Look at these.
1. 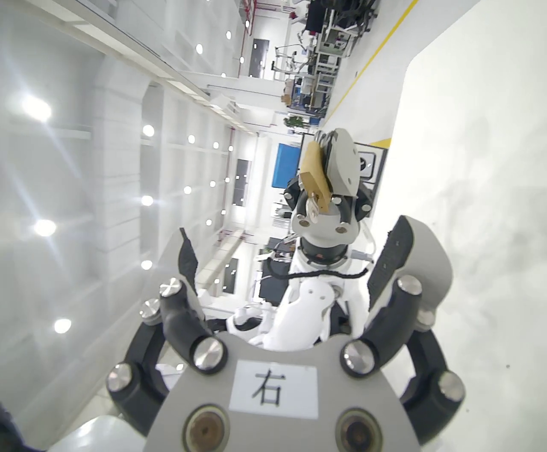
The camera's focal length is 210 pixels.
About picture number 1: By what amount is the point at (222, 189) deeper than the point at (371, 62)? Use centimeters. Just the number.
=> 360
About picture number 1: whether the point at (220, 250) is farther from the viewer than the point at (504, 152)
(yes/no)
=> Yes.
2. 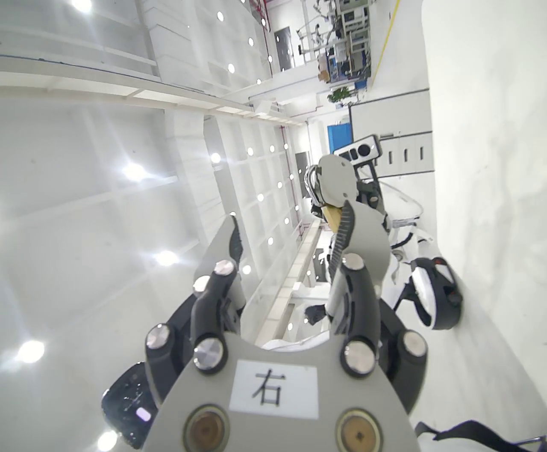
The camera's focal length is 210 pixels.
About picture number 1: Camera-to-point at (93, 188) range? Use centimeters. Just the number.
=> 308
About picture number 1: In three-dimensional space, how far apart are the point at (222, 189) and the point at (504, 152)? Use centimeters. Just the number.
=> 661
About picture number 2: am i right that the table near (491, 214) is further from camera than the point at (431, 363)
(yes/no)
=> No.
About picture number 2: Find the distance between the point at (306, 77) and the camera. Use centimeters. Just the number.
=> 519
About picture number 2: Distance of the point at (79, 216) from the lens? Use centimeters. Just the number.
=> 287
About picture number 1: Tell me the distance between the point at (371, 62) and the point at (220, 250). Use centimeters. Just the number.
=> 568
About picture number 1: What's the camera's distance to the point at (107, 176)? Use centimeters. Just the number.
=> 321
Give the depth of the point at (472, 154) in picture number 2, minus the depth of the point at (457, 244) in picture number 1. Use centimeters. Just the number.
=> 6
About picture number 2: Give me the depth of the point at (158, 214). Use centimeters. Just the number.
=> 382
